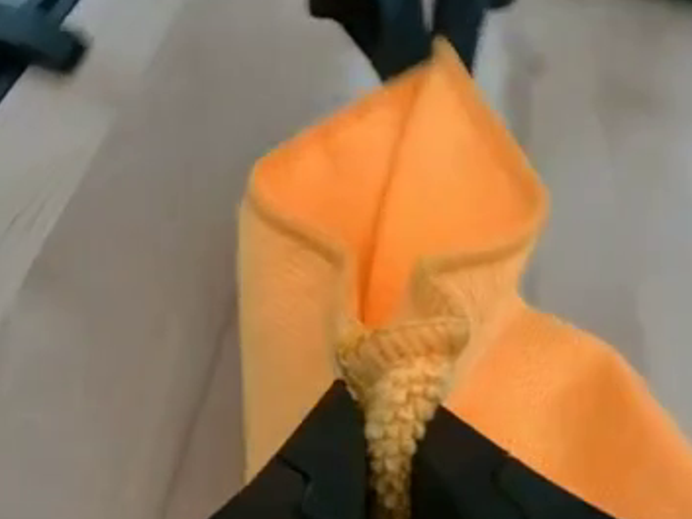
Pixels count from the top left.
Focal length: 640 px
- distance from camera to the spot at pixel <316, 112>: 30.0 centimetres
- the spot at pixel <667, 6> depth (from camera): 48.0 centimetres
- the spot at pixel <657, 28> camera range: 45.3 centimetres
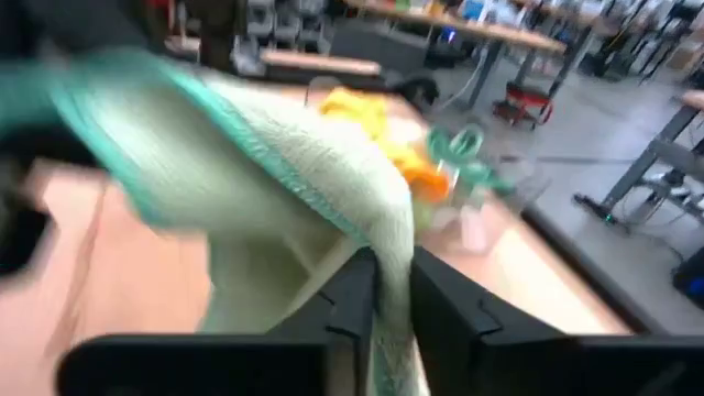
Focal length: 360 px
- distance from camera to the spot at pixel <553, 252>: 44.7 centimetres
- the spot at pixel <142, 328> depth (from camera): 25.3 centimetres
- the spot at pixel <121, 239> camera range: 30.8 centimetres
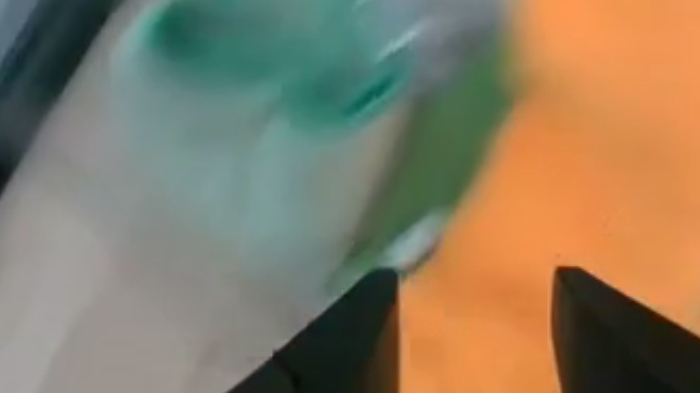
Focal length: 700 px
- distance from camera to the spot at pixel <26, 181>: 32.4 centimetres
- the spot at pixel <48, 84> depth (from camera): 32.8 centimetres
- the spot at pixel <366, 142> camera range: 28.9 centimetres
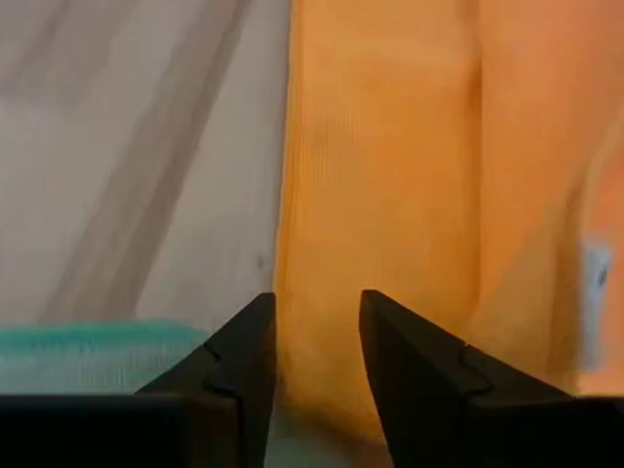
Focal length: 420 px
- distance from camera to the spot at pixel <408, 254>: 13.3 centimetres
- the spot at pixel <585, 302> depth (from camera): 13.2 centimetres
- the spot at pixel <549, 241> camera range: 13.8 centimetres
